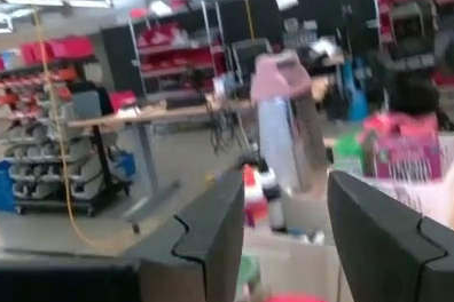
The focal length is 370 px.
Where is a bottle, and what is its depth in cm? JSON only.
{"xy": [267, 179], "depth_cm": 49.4}
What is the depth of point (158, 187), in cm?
334.8
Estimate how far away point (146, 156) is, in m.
3.092
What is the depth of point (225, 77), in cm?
263.0
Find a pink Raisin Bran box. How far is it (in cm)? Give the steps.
Location: (405, 158)
Endpoints: (369, 158), (440, 158)
Span in the image = 440 - 369 = 71 px
True span ~ 8.3 cm
Depth = focal length * true span / span in the image = 370 * 8.3 / 71 = 43.3 cm
